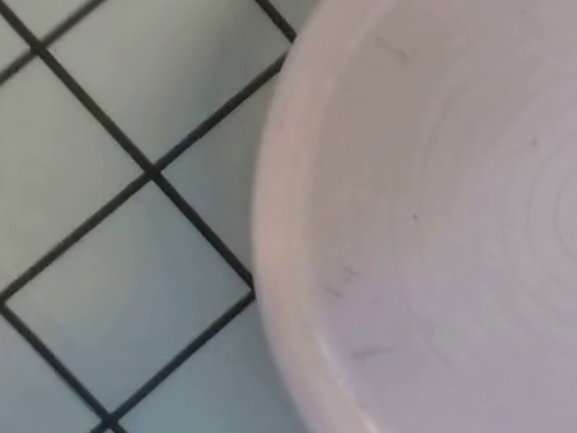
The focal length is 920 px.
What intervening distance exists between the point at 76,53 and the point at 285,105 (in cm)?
5.9

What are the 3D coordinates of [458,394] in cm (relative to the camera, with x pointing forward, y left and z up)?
(25.8, -4.8, -5.0)

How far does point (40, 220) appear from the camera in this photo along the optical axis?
10.05 inches

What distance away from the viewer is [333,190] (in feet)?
0.824

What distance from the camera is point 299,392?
0.255 meters

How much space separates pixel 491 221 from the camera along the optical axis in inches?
10.00

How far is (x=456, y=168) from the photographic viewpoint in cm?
25.2

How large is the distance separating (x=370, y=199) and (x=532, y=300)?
55 millimetres

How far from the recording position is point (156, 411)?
25.8cm

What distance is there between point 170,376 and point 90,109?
7.6 centimetres

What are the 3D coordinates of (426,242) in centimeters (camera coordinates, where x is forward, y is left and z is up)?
(25.4, -3.8, -0.7)

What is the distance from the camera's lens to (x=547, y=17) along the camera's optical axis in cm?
25.0

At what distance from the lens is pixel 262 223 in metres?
0.249

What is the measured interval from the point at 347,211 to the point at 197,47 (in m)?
0.061

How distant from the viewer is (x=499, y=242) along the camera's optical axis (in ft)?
0.836

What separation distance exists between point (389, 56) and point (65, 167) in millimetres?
93

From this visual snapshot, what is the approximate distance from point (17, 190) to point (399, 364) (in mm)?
114

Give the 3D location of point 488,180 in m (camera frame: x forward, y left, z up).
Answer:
(0.253, -0.056, 0.010)
